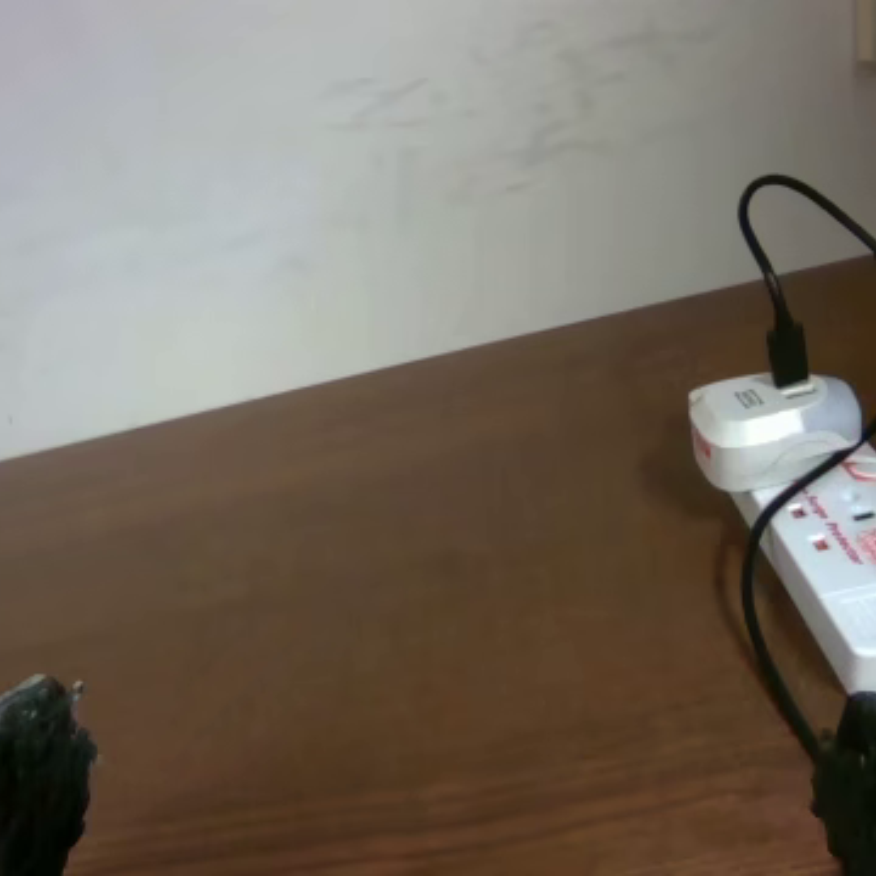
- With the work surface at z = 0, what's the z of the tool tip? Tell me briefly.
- The tips are 6.7 inches up.
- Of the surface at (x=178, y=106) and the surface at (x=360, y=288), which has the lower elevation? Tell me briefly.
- The surface at (x=360, y=288) is lower.
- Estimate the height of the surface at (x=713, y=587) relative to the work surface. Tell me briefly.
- Its height is 0.0 inches.
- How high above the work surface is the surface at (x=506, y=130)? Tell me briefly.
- It's 6.1 inches up.
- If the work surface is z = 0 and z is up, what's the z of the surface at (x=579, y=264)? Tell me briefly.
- Its height is 1.8 inches.
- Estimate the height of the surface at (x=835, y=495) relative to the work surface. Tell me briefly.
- Its height is 1.1 inches.
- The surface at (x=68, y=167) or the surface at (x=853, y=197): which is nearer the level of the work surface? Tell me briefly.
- It's the surface at (x=853, y=197).
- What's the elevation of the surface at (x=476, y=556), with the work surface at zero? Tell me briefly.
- Its height is 0.0 inches.
